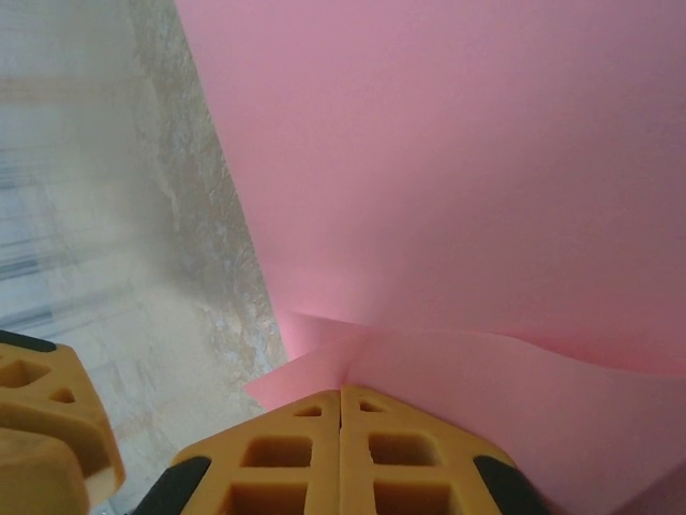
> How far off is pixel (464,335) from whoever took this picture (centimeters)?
6.7 centimeters
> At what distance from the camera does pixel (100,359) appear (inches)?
13.5 inches
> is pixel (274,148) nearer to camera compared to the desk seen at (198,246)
yes
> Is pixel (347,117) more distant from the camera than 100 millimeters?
no
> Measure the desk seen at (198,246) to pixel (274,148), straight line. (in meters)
0.058 meters
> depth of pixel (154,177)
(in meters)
0.149 meters
